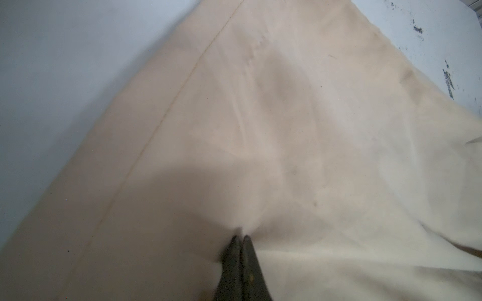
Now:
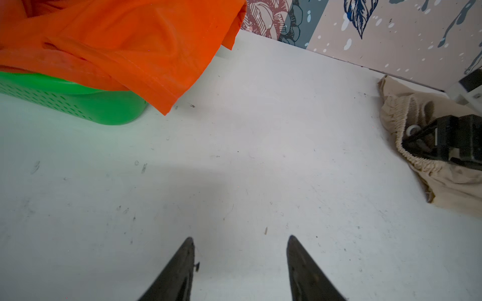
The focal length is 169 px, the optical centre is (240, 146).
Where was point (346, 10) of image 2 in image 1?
out of view
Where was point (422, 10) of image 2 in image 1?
out of view
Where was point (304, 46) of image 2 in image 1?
out of view
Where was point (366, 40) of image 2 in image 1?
out of view
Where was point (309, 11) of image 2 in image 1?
out of view
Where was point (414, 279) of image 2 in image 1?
out of view
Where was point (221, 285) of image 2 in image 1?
out of view
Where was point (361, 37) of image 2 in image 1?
out of view
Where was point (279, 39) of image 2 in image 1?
out of view
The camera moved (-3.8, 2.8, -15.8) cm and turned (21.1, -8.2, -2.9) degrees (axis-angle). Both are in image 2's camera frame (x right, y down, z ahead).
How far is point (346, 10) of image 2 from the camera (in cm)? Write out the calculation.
In image 1: out of view, so can't triangulate
Estimated depth ≈ 42.3 cm
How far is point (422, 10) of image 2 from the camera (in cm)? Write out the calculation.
In image 1: out of view, so can't triangulate
Estimated depth ≈ 42.1 cm
